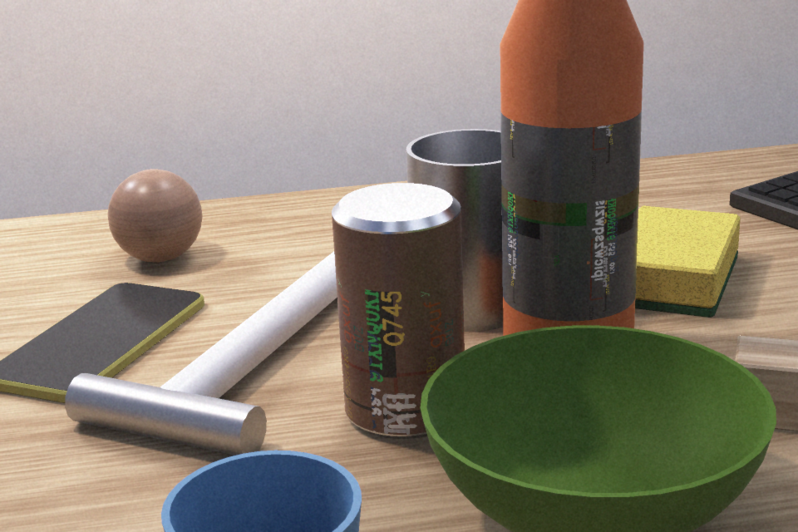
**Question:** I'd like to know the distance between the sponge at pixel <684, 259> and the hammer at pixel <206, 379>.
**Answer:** 309mm

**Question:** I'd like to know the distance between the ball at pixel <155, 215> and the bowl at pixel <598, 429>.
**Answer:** 373mm

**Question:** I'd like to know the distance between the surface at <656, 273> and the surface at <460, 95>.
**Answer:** 447mm

